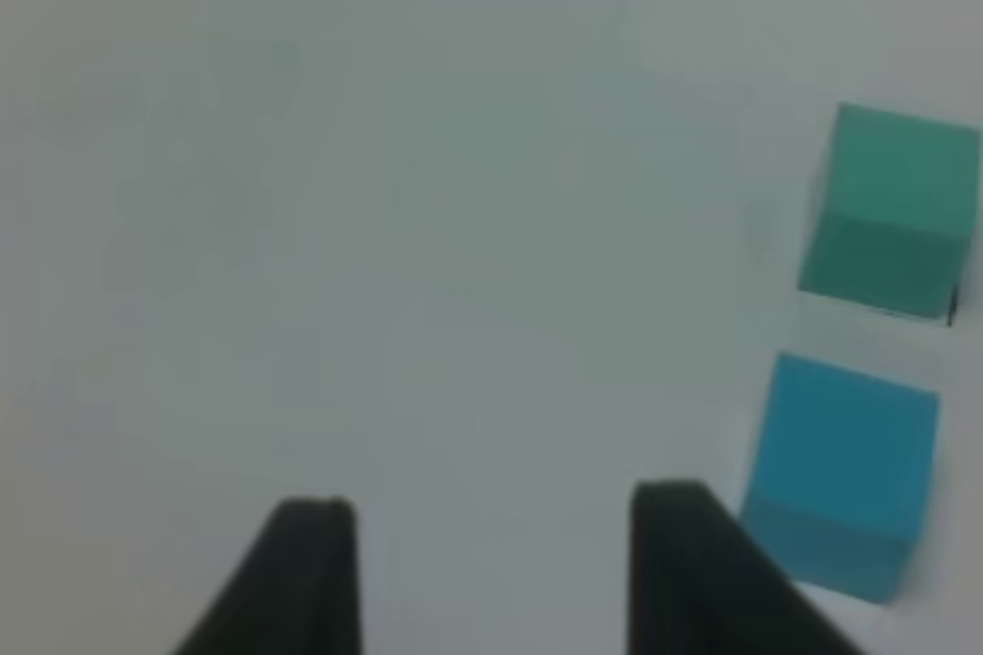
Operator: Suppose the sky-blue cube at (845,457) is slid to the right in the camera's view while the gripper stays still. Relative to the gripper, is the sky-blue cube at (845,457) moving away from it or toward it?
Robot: away from it
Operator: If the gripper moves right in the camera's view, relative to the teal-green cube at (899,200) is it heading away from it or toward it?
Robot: toward it
